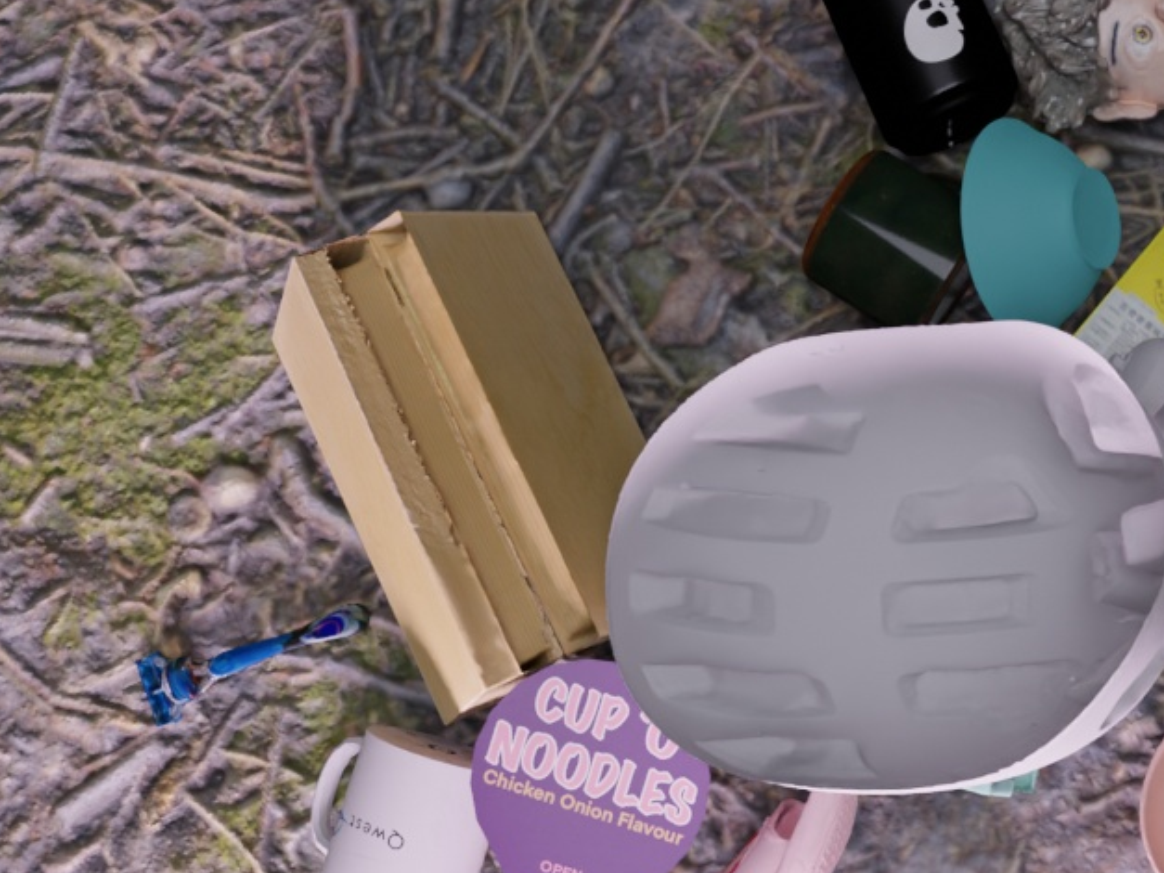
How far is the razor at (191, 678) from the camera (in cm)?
98.6
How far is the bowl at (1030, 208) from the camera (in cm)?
91.1
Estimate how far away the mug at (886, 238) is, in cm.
94.4
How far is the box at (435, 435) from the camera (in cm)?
92.8
